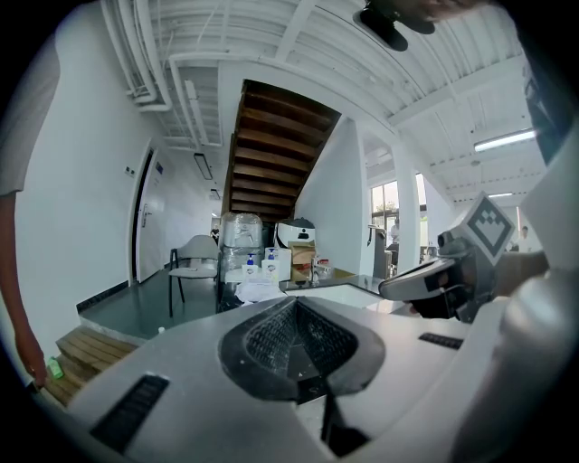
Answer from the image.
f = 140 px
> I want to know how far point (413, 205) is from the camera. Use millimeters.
Approximately 1451 mm.
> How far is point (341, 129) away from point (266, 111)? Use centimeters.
That's roughly 104.9 cm.
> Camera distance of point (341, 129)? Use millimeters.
Roughly 1609 mm from the viewpoint.
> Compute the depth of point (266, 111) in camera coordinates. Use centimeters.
The camera is 139.0 cm from point (266, 111).
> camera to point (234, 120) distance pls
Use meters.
1.487 m or so.
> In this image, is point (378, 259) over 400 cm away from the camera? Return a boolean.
false
